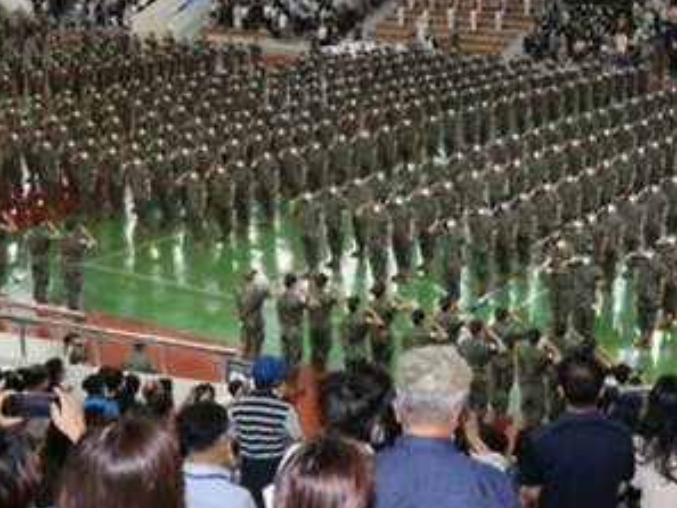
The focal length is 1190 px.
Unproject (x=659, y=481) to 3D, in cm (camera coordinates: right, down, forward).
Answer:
(103, 73, 377)

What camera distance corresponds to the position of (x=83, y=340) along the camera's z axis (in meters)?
10.3

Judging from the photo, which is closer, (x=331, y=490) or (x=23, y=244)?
(x=331, y=490)

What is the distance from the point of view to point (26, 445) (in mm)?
2815

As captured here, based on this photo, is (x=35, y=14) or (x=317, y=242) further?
(x=35, y=14)

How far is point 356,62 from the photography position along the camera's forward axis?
80.2 feet

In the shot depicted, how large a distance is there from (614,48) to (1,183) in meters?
17.1

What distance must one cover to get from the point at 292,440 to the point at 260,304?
6280mm

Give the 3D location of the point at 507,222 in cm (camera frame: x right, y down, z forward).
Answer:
(187, -35, 1309)

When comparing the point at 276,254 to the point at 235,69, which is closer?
the point at 276,254

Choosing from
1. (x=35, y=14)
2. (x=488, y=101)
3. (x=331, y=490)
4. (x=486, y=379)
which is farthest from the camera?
(x=35, y=14)

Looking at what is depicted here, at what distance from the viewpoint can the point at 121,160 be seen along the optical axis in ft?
51.6

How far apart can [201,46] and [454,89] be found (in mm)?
7951

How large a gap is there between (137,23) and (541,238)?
24299 millimetres

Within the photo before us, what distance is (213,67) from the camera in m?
25.8

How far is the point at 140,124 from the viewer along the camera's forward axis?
1811cm

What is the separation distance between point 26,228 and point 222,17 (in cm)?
2096

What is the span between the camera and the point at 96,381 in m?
6.15

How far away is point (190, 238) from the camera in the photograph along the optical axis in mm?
15164

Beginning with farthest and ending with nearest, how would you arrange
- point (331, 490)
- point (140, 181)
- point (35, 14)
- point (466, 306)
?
1. point (35, 14)
2. point (140, 181)
3. point (466, 306)
4. point (331, 490)

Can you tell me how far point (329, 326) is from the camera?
1089 cm

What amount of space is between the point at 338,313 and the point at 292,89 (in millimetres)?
10047

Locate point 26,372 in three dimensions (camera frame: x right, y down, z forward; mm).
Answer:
(-1536, 583, 5938)
